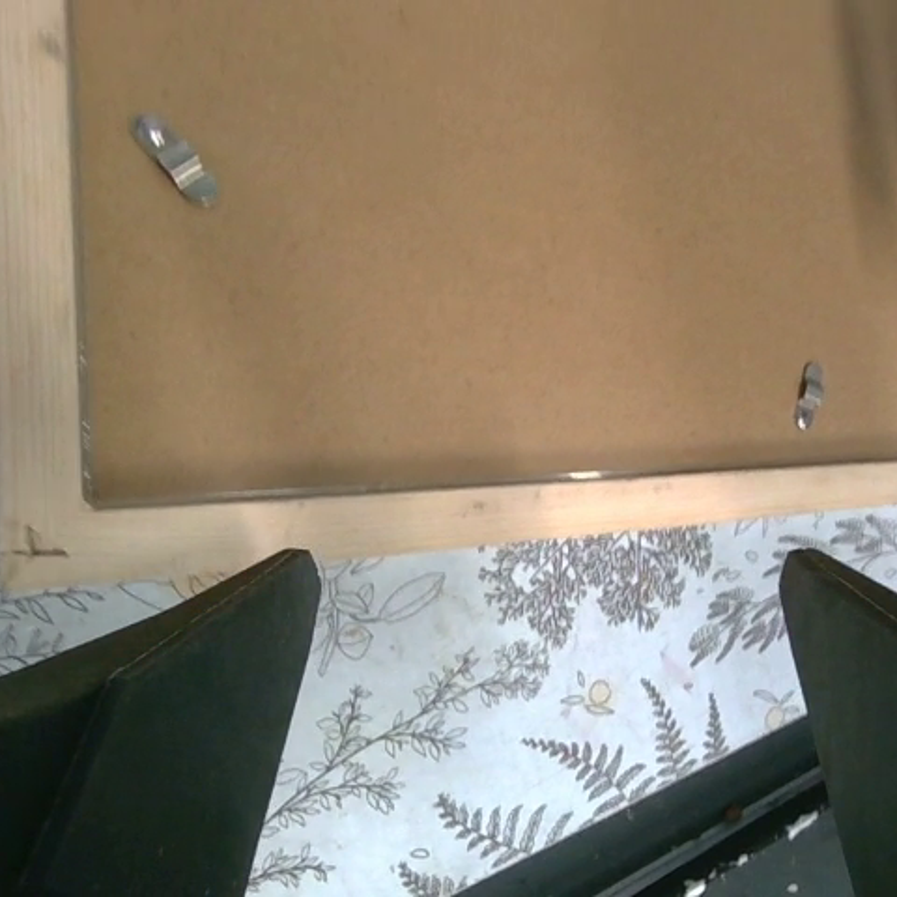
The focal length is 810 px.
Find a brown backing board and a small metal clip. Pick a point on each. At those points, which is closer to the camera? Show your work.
Brown backing board: pixel (580, 206), depth ~ 23.8 cm
Small metal clip: pixel (167, 148), depth ~ 18.7 cm
Comparison: 18.7 < 23.8
Closer: small metal clip
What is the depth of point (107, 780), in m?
0.079
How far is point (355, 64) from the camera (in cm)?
20.6
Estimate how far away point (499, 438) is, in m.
0.223
